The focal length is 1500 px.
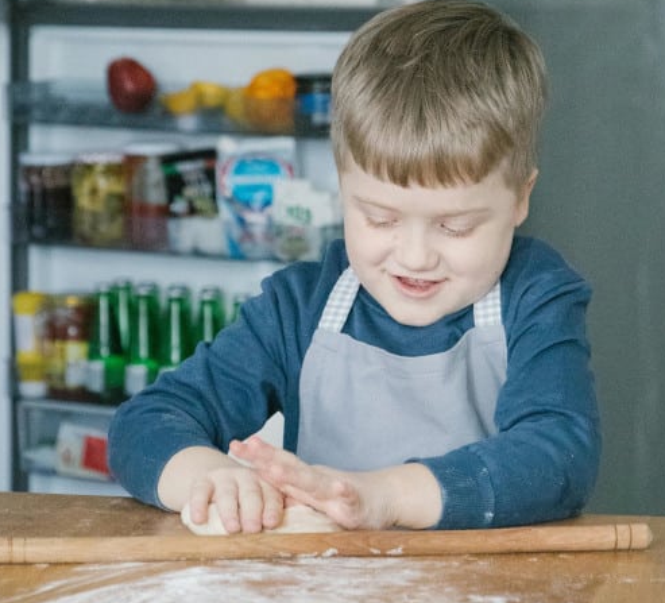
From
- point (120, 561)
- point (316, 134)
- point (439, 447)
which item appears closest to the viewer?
point (120, 561)

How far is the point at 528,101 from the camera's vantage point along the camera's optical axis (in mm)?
1351

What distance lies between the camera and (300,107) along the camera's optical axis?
298 cm

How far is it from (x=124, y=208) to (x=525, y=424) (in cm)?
210

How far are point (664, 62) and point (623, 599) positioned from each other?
6.53 ft

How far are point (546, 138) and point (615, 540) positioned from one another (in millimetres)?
1601

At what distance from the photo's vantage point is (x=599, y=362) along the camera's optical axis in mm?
2772

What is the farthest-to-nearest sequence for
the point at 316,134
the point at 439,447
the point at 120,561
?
the point at 316,134 → the point at 439,447 → the point at 120,561

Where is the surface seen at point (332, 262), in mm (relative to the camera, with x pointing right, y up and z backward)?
(0, 40, -1547)

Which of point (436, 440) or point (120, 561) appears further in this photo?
point (436, 440)

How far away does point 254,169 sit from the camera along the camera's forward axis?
3104 mm

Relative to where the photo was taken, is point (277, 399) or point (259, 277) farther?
point (259, 277)

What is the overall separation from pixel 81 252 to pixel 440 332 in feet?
6.99

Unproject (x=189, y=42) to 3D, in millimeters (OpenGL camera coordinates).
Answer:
(-311, 564, -3275)

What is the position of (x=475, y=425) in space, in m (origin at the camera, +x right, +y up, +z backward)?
(0.14, -0.12, -1.45)

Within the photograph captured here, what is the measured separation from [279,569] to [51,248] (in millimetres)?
2453

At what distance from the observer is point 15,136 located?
336cm

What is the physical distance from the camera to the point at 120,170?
3270 millimetres

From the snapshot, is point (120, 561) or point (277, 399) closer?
point (120, 561)

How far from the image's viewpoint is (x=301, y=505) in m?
1.22

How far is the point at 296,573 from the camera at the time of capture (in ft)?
3.63

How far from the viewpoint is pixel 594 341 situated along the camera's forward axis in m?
2.78

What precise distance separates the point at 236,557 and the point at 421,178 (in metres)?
0.36
